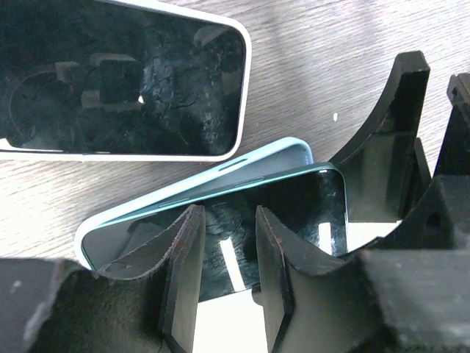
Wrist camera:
Query: For a robot that picked up the light blue phone case near (221,173), which way would it carry it to reach the pink-rimmed phone near (124,81), left or right in the frame?
Result: left
Query: Up or down in the image: which way must the pink-rimmed phone near (124,81) move to reach the light blue phone case near (221,173)?
Result: down
Query: Suppose the gripper extends 2 cm forward. Do the fingertips end up beyond the point level with the light blue phone case near (221,173)?
Result: no
